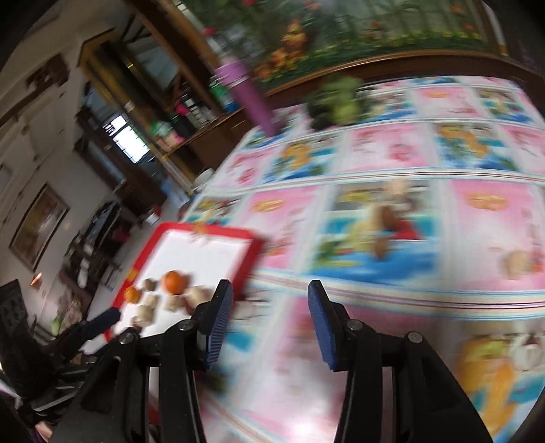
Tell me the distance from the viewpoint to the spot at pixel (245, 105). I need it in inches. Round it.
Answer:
I'd estimate 17 inches.
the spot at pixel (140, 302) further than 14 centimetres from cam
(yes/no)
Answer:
yes
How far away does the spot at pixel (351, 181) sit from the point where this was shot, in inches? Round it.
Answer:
That's 9 inches.
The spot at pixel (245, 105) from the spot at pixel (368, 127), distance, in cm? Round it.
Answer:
It's about 29 centimetres.
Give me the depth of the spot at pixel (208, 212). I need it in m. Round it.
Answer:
The camera is 0.38 metres from the spot at pixel (208, 212).
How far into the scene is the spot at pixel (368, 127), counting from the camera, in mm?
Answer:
Approximately 294 millimetres.
